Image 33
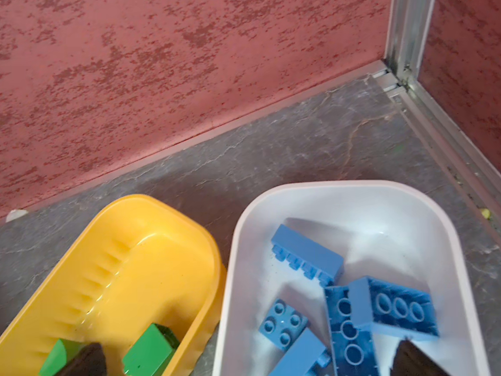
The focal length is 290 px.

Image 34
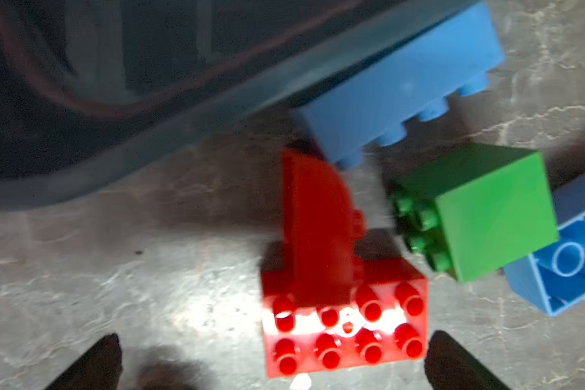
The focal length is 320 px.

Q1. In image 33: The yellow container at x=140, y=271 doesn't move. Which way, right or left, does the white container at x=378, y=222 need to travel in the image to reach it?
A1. Left

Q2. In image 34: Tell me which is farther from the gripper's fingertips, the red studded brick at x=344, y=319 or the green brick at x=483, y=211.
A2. The green brick

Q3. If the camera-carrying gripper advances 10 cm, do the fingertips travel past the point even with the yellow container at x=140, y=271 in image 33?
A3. No

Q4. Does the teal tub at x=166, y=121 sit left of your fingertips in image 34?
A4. Yes

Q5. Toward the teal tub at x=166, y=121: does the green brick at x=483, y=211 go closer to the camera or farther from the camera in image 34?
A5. Closer

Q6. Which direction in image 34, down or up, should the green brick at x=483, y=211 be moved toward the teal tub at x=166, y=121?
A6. Up

